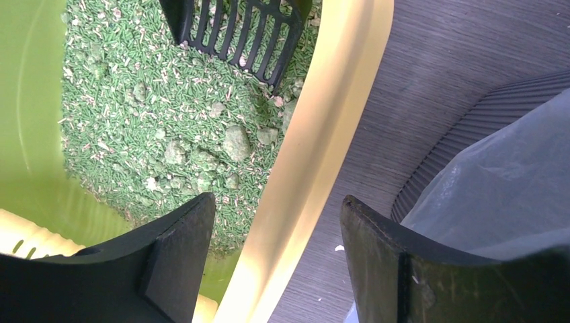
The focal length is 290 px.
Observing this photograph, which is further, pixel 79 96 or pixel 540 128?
pixel 79 96

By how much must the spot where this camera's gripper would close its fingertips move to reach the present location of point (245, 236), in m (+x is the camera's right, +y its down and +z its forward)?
(-0.033, 0.052, 0.135)

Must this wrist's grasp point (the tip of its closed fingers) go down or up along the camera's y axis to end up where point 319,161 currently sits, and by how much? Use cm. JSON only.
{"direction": "up", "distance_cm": 2.0}

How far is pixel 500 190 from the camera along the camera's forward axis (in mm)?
126

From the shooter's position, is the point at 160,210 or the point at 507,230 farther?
the point at 160,210

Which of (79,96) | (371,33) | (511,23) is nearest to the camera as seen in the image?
(371,33)

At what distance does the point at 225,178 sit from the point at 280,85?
9.7 centimetres

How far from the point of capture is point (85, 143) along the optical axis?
0.950ft

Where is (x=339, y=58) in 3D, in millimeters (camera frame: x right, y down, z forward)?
(24, -44, 119)

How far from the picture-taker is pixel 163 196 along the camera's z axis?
0.285 metres

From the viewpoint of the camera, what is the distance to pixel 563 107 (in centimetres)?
11.4

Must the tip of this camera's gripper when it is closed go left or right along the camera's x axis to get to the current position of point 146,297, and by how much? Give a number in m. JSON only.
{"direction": "left", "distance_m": 0.033}

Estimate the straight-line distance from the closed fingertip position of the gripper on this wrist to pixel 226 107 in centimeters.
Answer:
12.7

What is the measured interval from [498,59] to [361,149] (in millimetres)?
129

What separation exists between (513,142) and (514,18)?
16.8cm

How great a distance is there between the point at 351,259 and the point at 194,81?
193 millimetres

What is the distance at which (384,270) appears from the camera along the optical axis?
0.087m

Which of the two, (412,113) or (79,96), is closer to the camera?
(412,113)

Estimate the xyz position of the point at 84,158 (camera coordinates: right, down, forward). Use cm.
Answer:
(-20.2, -0.7, 29.5)

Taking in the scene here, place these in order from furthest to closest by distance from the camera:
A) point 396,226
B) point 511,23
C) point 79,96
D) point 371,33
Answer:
point 79,96, point 511,23, point 371,33, point 396,226

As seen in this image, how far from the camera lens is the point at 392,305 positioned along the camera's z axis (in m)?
0.081

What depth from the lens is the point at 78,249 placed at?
24.3 centimetres

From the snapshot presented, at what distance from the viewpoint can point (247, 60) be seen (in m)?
0.237

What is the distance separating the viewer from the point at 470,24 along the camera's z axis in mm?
230

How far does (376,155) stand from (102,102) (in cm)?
26.0

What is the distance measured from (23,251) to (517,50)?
1.405 feet

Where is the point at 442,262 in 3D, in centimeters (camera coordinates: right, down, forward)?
(3.6, 2.2, 6.5)
